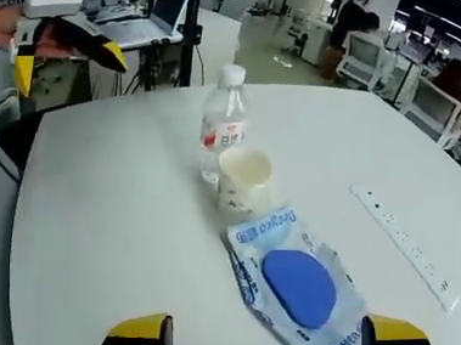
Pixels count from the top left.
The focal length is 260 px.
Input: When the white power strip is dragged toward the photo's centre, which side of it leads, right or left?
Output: Left.
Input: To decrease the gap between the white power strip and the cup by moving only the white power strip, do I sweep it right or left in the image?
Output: Left.
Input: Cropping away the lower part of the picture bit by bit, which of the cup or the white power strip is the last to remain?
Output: The cup.
